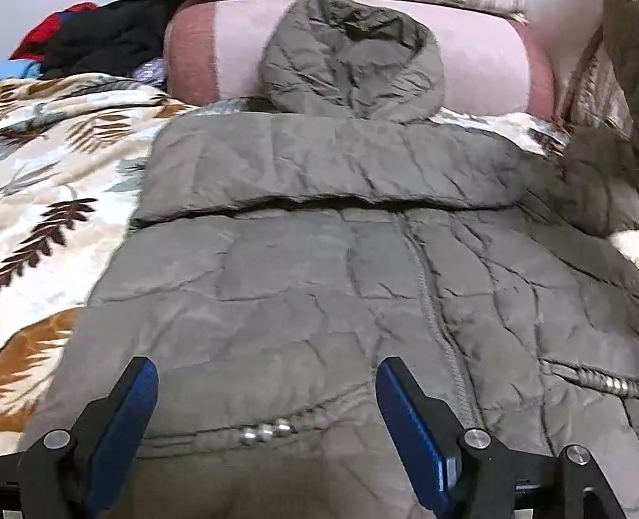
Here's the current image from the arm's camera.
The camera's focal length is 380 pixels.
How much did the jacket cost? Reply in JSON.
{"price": null, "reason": "can't tell from the photo"}
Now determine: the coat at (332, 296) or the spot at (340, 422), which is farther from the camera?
the coat at (332, 296)
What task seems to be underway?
Folding a jacket, it seems.
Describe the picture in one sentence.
A grey quilted jacket lies partly folded on a leaf-patterned cloth between two blue-padded gripper fingers, with a pink cushion-like item and a pile of clothes behind it.
